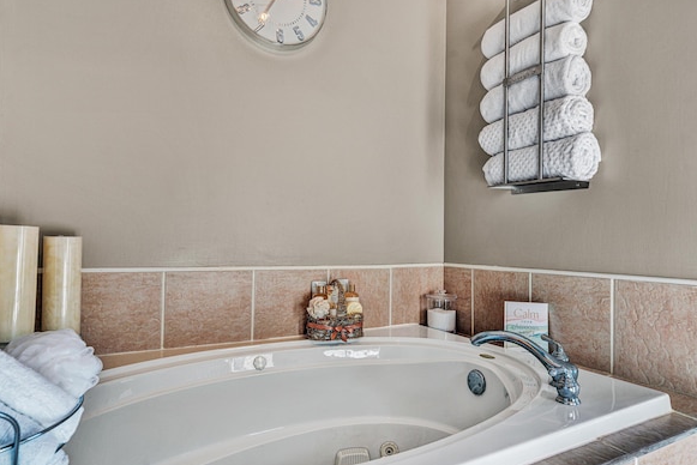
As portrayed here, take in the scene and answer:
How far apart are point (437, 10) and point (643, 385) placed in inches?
62.5

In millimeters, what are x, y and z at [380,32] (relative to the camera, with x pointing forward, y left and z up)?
(1638, -130, 791)

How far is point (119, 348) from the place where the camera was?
47.0 inches

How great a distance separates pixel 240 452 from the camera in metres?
1.14

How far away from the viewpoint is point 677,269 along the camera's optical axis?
1.00 m

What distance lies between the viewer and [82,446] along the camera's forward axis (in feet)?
2.82

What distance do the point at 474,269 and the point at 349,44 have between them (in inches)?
38.8

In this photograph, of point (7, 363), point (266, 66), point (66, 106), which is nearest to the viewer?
point (7, 363)

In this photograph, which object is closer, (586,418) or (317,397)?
(586,418)

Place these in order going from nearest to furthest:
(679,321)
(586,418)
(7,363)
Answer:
(7,363)
(586,418)
(679,321)

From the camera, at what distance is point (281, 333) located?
55.3 inches

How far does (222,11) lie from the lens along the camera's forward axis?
135 cm

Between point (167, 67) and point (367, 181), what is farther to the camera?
point (367, 181)

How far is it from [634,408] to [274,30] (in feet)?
4.75

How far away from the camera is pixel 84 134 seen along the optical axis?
3.87 feet

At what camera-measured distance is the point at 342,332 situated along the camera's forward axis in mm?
1348

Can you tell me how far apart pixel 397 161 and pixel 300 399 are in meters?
0.97

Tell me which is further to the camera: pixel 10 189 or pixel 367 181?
pixel 367 181

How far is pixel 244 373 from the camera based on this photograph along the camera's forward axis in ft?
3.90

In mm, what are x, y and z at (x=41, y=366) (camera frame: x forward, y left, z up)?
(665, 488, -213)

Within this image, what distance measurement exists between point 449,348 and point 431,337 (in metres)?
0.11

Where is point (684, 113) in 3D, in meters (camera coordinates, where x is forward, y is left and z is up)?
(0.99, -0.83, 0.30)

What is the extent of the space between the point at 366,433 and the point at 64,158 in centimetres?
120
